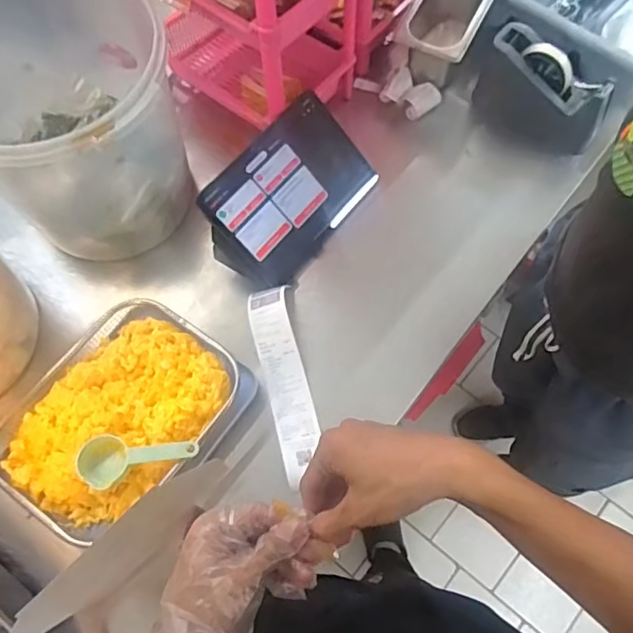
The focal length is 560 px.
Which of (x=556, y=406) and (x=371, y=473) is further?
(x=556, y=406)

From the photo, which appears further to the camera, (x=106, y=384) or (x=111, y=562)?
(x=106, y=384)

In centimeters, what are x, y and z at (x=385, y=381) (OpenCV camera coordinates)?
(9.6, 9.4, 76.8)

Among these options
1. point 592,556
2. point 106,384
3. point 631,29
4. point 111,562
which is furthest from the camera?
point 631,29

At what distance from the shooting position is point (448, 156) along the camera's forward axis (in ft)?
3.230

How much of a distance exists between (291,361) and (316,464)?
0.359 meters

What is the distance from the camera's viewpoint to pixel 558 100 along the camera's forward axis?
0.870 meters

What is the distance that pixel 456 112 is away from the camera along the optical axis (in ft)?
3.210

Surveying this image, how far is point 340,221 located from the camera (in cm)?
84.8

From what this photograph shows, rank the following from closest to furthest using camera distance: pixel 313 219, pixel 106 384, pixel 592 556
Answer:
pixel 592 556 < pixel 106 384 < pixel 313 219

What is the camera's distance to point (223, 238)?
31.12 inches

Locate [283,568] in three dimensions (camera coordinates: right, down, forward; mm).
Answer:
(-25, 191, 404)

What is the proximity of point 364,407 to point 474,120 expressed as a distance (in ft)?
1.760

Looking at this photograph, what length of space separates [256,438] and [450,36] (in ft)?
2.368

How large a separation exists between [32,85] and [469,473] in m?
0.807

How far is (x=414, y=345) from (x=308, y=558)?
41.6cm

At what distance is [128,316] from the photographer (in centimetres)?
77.0

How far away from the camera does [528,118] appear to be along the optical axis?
93.6 cm

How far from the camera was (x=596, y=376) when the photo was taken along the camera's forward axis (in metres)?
0.657

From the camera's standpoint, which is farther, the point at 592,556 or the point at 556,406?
the point at 556,406

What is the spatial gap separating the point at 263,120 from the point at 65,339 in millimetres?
431

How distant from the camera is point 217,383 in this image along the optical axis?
0.721 metres

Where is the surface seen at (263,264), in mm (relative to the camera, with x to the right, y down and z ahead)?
(-74, -68, 809)
